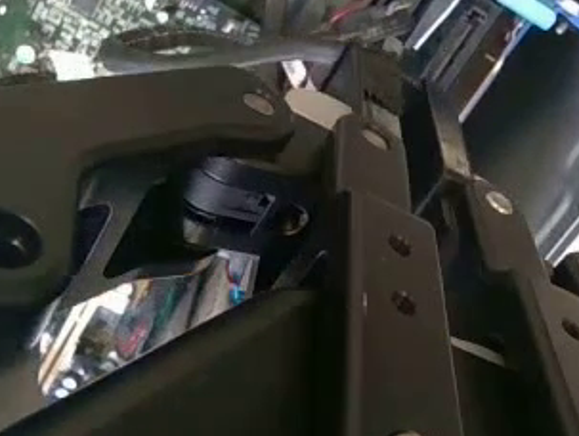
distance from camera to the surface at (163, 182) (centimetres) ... 10
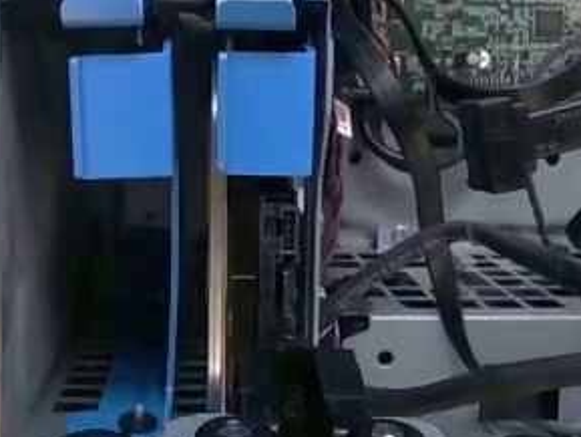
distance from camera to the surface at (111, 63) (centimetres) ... 16
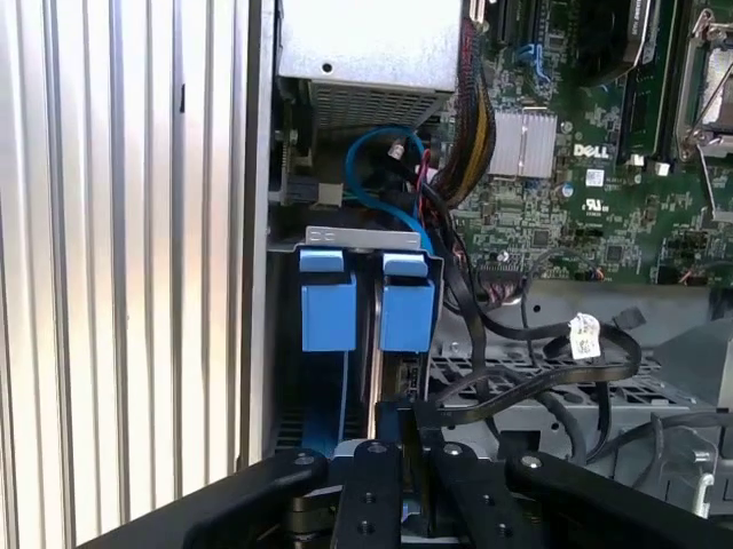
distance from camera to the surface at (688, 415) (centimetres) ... 23
